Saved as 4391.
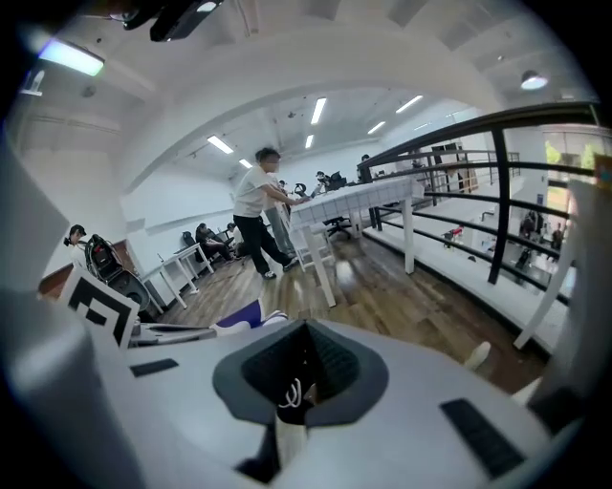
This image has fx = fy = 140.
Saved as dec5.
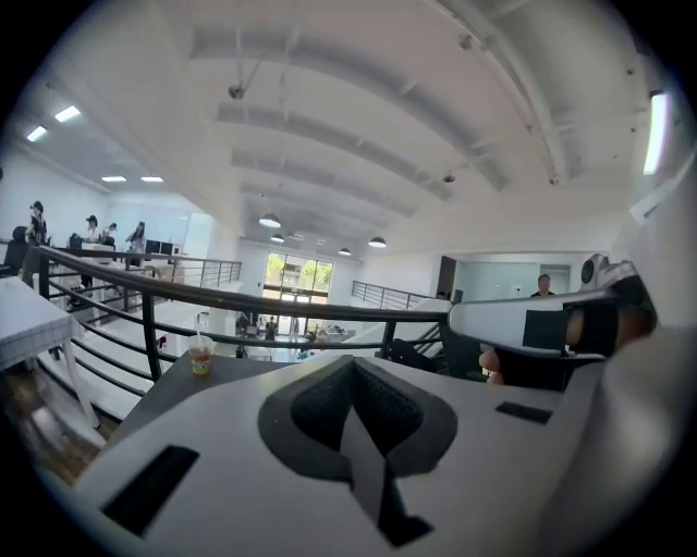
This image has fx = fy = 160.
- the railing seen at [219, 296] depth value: 2.1 feet
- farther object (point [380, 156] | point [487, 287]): point [487, 287]
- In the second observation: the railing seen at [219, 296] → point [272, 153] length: 14.0 feet
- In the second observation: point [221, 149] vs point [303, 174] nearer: point [221, 149]
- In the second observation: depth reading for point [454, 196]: 12.9 feet
